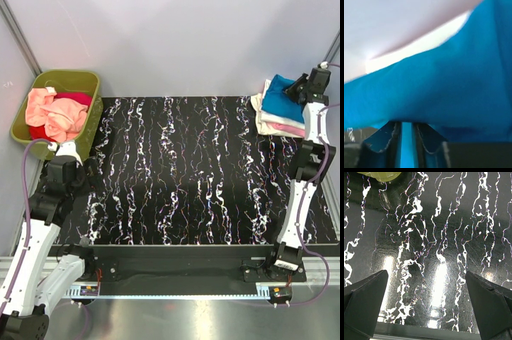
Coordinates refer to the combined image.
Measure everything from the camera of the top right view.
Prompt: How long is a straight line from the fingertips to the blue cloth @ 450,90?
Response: 51 millimeters.

